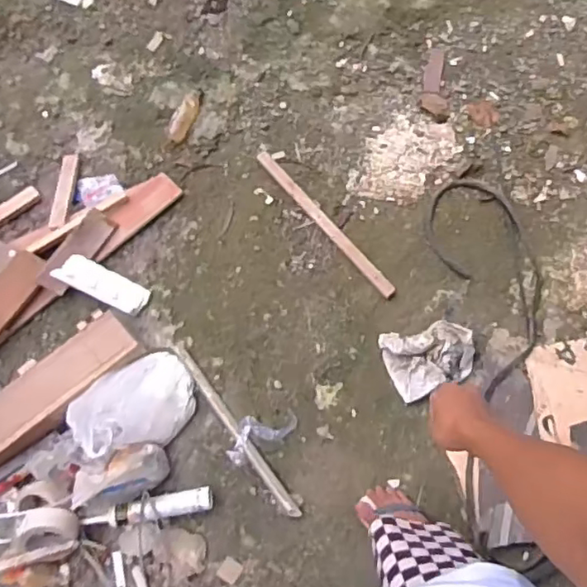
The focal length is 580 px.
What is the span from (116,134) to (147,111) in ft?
0.387

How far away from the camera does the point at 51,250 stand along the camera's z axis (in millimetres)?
1686

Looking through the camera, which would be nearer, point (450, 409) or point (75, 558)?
point (450, 409)

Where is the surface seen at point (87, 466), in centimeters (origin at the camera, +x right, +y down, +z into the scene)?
(-44.6, 38.7, 137.3)

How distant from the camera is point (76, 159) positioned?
1.857 meters

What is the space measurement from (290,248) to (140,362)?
49.9cm

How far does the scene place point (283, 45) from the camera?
189.5 cm

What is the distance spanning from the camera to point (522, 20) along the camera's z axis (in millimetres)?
1874

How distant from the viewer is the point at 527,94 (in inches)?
70.11

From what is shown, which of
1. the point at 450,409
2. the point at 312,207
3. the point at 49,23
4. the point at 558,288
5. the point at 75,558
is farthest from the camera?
the point at 49,23

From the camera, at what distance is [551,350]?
1.479 meters

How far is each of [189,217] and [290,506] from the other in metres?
0.853

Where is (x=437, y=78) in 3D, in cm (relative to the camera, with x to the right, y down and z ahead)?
(46.8, -68.2, 182.1)

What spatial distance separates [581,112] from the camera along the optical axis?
1742mm

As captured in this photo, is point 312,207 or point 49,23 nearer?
point 312,207

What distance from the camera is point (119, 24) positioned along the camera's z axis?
1.993 m

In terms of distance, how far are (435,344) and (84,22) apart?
154.8cm

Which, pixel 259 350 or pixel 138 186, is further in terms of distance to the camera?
pixel 138 186

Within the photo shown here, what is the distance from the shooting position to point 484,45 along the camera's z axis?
1.856 meters

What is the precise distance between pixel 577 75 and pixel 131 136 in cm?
142.3

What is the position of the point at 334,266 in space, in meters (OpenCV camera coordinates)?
(0.123, -0.073, 1.628)

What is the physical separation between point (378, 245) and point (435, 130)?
0.423 meters

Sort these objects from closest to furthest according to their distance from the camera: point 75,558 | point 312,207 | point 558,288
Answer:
1. point 75,558
2. point 558,288
3. point 312,207
